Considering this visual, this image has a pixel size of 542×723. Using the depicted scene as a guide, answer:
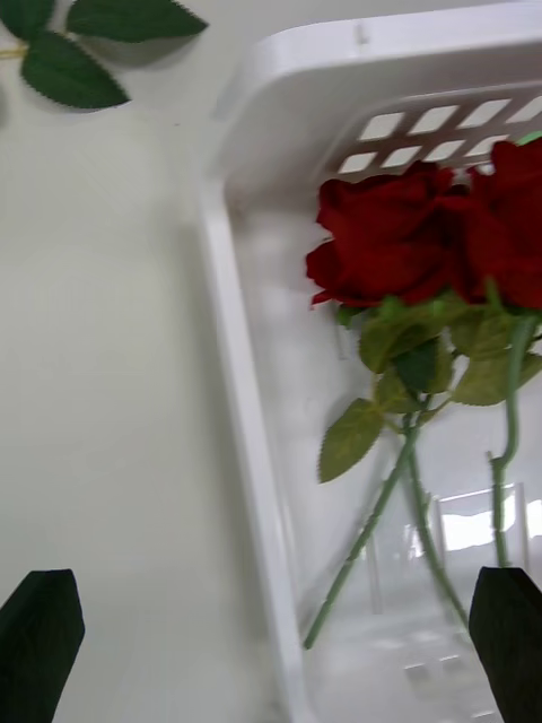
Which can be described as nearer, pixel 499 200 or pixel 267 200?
pixel 499 200

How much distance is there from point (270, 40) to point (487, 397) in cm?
19.9

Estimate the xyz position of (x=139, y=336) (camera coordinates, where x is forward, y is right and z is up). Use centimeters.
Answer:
(27.1, -7.7, 1.6)

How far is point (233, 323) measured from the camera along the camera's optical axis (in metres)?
0.236

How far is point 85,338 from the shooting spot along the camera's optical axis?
0.880ft

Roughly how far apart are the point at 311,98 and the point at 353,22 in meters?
0.027

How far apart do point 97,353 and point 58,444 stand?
0.063 metres

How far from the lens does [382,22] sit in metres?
0.148

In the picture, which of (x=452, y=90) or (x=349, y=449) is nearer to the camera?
(x=452, y=90)

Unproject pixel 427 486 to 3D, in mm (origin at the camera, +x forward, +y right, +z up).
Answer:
(292, 107, -81)

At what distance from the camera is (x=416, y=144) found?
0.223m

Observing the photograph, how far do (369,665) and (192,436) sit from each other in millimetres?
196

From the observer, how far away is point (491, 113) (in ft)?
0.667

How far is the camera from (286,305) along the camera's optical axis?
0.268m

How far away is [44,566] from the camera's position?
284 mm

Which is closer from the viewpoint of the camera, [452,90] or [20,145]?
[452,90]

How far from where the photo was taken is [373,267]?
212 millimetres

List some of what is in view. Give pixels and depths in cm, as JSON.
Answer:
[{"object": "red flowers", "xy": [390, 233], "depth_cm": 20.8}]
